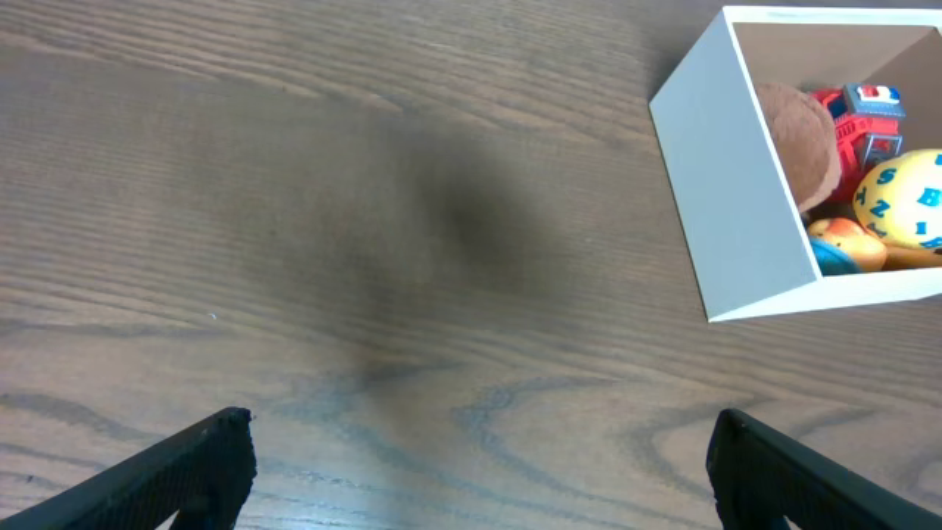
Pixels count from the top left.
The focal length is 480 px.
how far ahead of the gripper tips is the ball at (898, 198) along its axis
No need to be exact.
Around 8in
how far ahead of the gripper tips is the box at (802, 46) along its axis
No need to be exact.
Around 12in
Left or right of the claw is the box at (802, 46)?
Right
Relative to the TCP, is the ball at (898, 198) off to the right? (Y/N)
Y
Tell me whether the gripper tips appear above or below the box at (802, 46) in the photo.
Below
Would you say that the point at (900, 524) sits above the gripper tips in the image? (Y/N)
N
